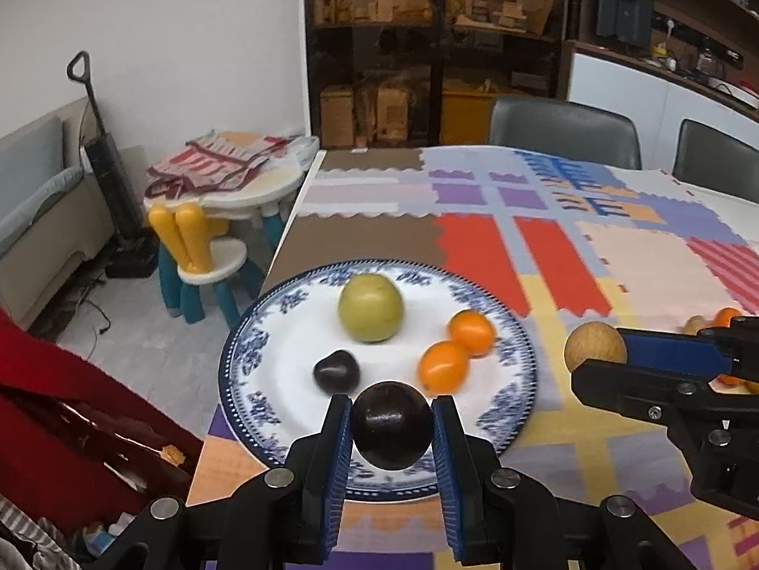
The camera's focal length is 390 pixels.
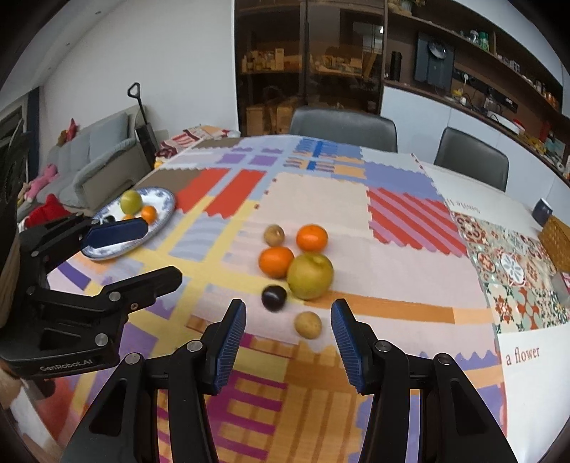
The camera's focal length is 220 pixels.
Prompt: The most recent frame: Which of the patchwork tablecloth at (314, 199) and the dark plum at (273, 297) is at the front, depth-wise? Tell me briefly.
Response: The dark plum.

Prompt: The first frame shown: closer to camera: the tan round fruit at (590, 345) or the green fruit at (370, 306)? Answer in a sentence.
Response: The tan round fruit sits closer.

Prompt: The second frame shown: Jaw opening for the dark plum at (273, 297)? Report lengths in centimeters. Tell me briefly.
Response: About 2.5 centimeters across.

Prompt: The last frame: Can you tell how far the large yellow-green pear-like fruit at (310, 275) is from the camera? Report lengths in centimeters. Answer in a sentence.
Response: I'd estimate 20.7 centimeters.

